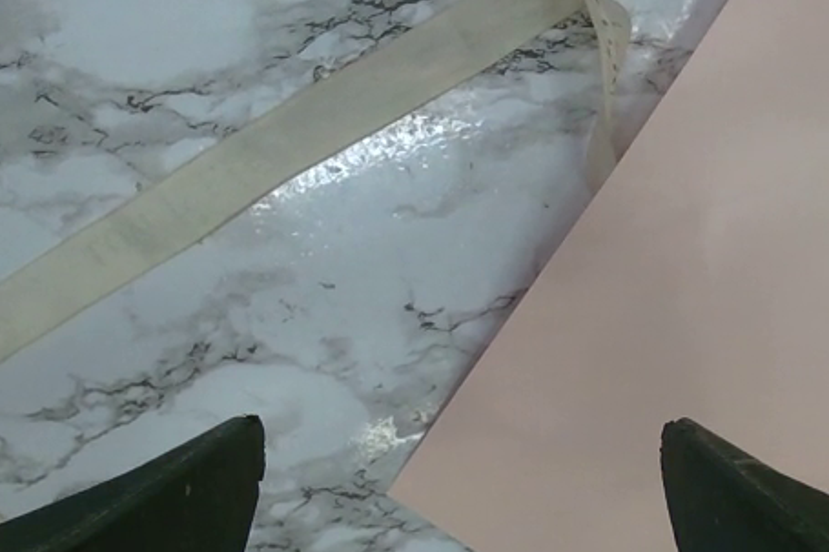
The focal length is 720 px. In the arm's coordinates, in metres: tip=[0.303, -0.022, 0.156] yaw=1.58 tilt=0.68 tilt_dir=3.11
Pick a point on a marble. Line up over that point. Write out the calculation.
Marble: at (90, 39)
Spot straight below the gripper: (464, 321)
Error right in the image ~ -0.135 m
Error up in the image ~ 0.107 m
Image right, in the arm's axes = (cos(yaw), sin(yaw)) = (cos(1.58), sin(1.58)) = (-0.009, 1.000)
Image up, in the arm's axes = (-sin(yaw), cos(yaw)) = (-1.000, -0.009)
Move = error right * image right + error up * image up = -0.135 * (-0.009, 1.000) + 0.107 * (-1.000, -0.009) = (-0.106, -0.136) m
Target = tip + move = (0.303, -0.022) + (-0.106, -0.136) = (0.197, -0.158) m
Length of the move = sqrt((-0.106)**2 + (-0.136)**2) = 0.172 m
Already lined up (within 0.02 m)? 0.172 >= 0.02, so no
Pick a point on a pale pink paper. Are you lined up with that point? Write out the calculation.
Pale pink paper: at (815, 266)
Spot straight below the gripper: (464, 321)
Error right in the image ~ 0.140 m
Error up in the image ~ 0.021 m
Image right, in the arm's axes = (cos(yaw), sin(yaw)) = (cos(1.58), sin(1.58)) = (-0.009, 1.000)
Image up, in the arm's axes = (-sin(yaw), cos(yaw)) = (-1.000, -0.009)
Move = error right * image right + error up * image up = 0.140 * (-0.009, 1.000) + 0.021 * (-1.000, -0.009) = (-0.022, 0.140) m
Target = tip + move = (0.303, -0.022) + (-0.022, 0.140) = (0.281, 0.118) m
Length of the move = sqrt((-0.022)**2 + 0.140**2) = 0.142 m
Lined up (within 0.02 m)? 0.142 >= 0.02, so no
